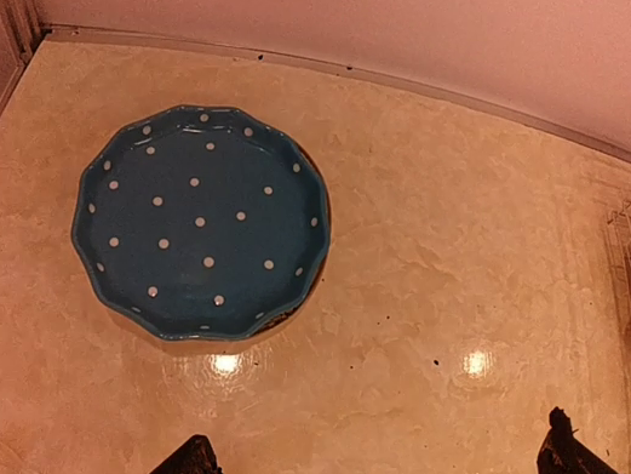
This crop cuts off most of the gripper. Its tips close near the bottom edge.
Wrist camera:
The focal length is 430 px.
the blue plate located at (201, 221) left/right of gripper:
Left
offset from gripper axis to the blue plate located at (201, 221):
Left 129 mm; down 31 mm
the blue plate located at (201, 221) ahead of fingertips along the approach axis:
221 mm
